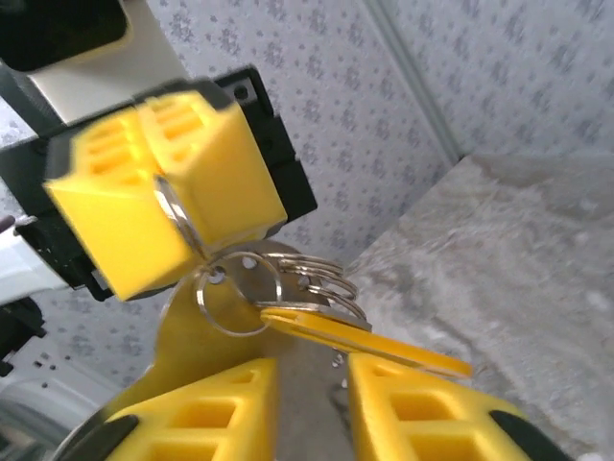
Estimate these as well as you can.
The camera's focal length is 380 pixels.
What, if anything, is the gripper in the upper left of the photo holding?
It is holding a thin silver-coloured ring that is linked to other rings.
Depth reading at point (x=393, y=181)? [metres] Tell me briefly.
Estimated at 0.879 metres.
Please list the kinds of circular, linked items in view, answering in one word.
Rings
What's the z-distance of the spot seen at (x=365, y=338) from the camera? [metres] Tell me briefly.
I'd estimate 0.084 metres.
How much is the distance from the spot seen at (x=365, y=338) to point (x=585, y=104)? [metres] Tell me briefly.
0.688 metres
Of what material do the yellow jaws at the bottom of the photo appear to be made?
The yellow jaws appear to be made of plastic.
